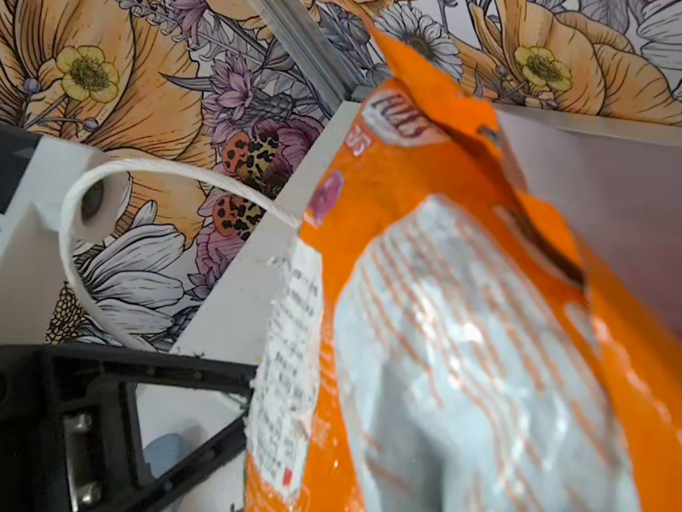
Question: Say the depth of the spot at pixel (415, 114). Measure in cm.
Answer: About 10 centimetres.

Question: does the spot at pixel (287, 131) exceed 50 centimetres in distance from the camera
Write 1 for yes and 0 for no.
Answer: 1

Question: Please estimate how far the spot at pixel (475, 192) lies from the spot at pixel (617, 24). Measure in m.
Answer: About 0.42 metres.

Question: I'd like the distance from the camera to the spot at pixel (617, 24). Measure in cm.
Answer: About 41 centimetres.

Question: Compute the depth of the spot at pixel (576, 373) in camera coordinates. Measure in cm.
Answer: About 7 centimetres.

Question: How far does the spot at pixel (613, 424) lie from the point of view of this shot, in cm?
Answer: About 6 centimetres.

